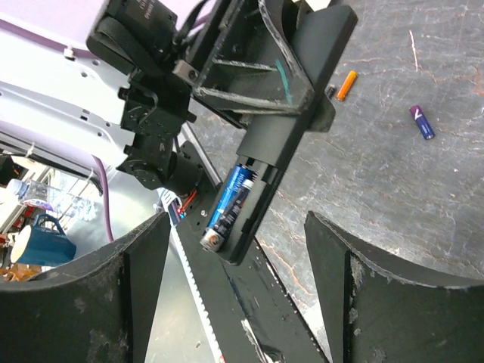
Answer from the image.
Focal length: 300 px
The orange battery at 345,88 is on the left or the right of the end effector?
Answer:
right
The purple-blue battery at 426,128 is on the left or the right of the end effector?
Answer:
right
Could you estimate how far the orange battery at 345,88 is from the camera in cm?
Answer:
40.0
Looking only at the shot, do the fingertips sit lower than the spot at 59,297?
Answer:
no
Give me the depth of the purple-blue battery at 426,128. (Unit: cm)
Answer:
31.1
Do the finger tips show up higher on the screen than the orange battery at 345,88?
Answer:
no
